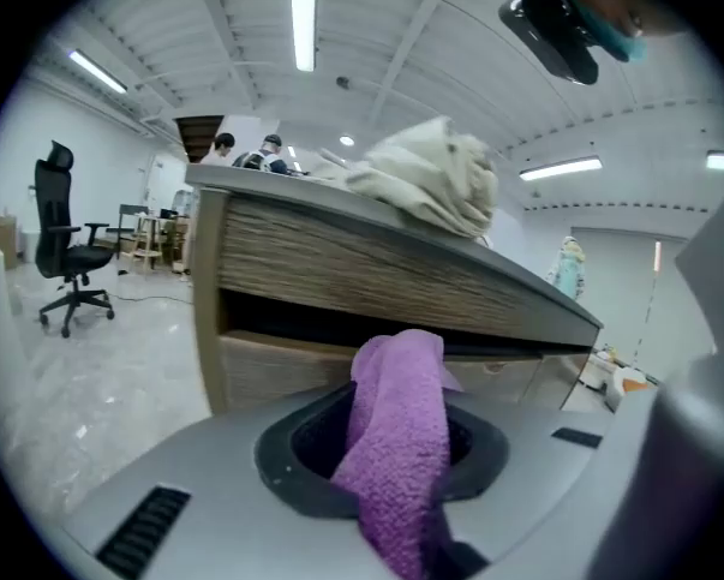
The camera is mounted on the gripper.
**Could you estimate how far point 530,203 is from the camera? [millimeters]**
2740 mm

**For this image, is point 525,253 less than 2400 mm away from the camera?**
no

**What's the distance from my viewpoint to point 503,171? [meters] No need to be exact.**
2.19 m

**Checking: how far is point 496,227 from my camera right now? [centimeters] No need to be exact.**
390 cm

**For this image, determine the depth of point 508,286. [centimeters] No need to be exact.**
12 cm

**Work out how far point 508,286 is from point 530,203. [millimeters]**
4678 mm

